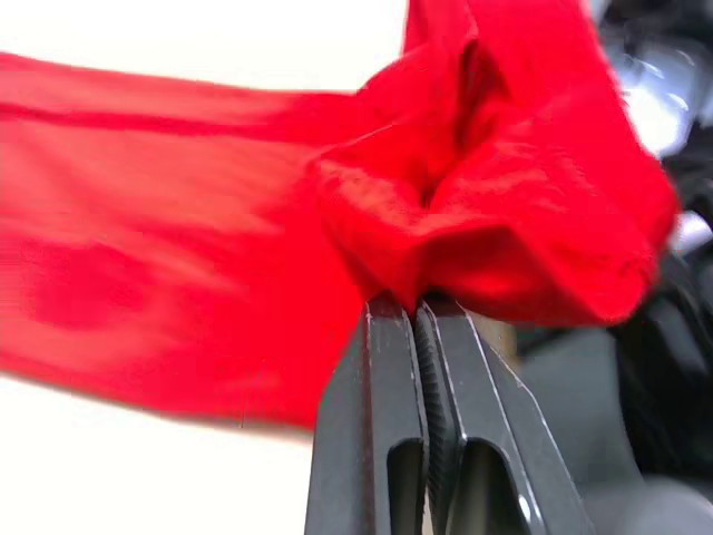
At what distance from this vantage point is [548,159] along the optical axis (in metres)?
0.089

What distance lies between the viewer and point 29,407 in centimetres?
14.4

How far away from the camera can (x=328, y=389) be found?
0.067 metres

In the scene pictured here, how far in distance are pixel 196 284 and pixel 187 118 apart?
12.8cm

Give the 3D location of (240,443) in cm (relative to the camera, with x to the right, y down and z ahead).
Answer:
(-3.7, 5.7, 13.9)

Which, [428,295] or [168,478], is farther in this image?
[168,478]

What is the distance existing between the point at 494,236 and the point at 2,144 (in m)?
0.276

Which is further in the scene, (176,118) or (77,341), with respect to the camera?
(176,118)

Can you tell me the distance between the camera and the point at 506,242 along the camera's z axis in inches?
3.00

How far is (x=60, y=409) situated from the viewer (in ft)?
0.474

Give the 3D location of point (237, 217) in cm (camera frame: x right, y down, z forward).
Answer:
(-5.9, -2.4, 21.7)

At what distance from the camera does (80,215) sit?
0.207 meters

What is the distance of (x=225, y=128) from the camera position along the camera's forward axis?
0.859 feet

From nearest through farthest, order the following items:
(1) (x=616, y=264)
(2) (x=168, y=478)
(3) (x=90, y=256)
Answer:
(1) (x=616, y=264), (2) (x=168, y=478), (3) (x=90, y=256)

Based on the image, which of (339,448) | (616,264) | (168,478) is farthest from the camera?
(168,478)

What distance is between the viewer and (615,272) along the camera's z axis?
0.080 m

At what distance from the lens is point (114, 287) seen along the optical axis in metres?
0.182

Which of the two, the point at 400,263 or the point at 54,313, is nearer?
the point at 400,263

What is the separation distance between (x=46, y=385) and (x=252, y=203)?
4.65 inches

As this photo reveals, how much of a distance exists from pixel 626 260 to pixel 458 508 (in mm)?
54

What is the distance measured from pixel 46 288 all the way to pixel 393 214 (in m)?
0.163

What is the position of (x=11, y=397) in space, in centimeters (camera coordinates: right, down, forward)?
(-11.7, 4.5, 14.6)
